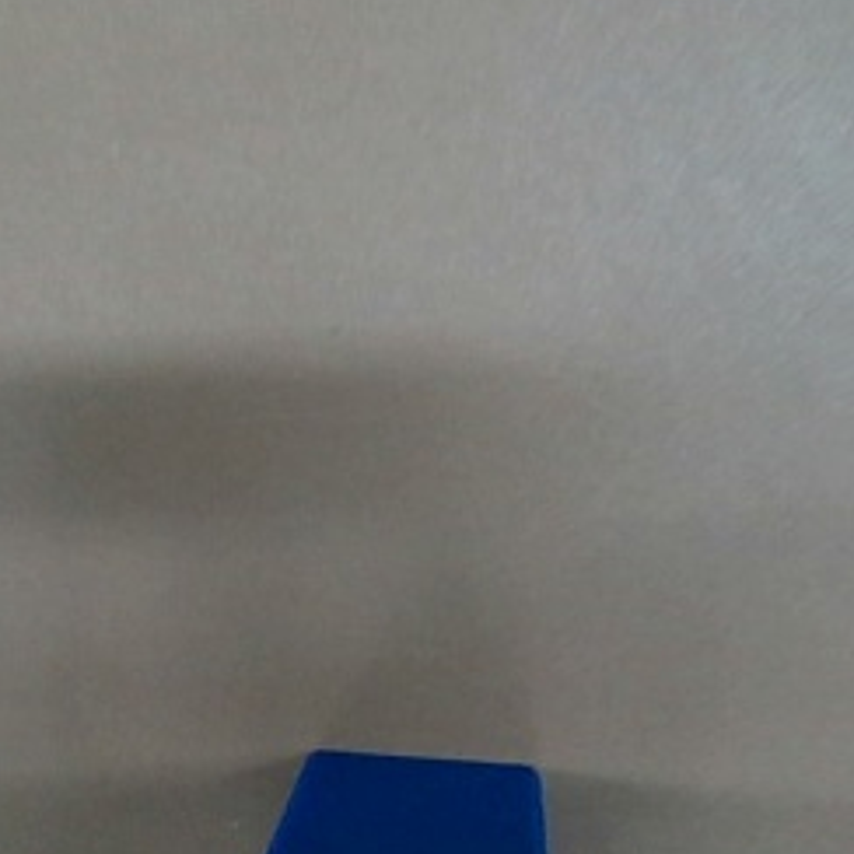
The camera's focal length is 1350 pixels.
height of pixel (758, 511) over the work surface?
about 0 mm

